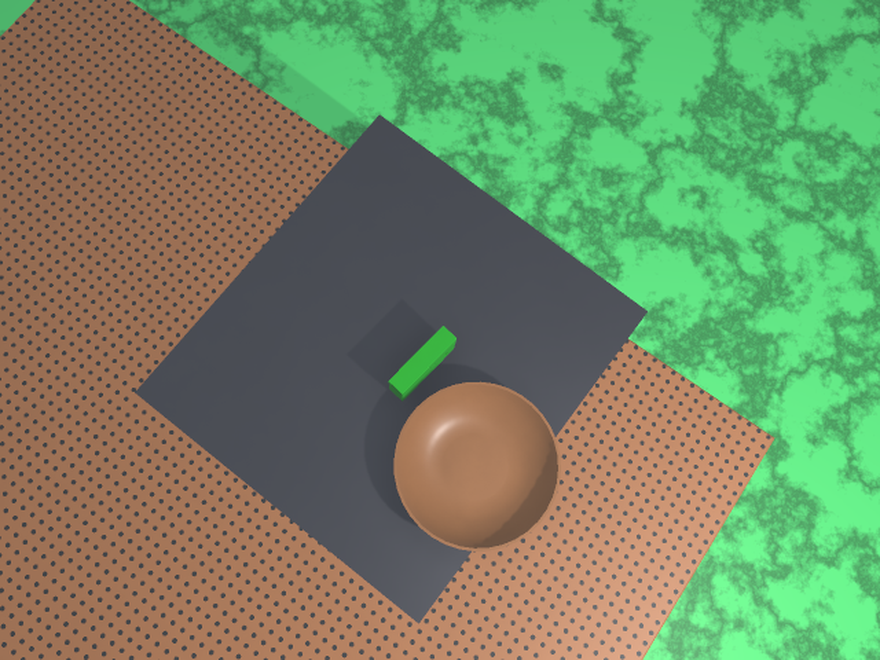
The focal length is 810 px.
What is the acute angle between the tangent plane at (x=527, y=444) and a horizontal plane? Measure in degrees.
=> 33
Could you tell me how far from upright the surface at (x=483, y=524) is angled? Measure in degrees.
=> 56
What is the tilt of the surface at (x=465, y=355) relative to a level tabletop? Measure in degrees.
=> 0
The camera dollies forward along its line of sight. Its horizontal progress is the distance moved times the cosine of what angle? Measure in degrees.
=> 77
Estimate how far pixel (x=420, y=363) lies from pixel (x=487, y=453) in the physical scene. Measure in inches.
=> 5.1
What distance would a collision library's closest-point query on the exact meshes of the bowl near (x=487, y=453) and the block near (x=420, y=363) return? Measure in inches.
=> 0.8
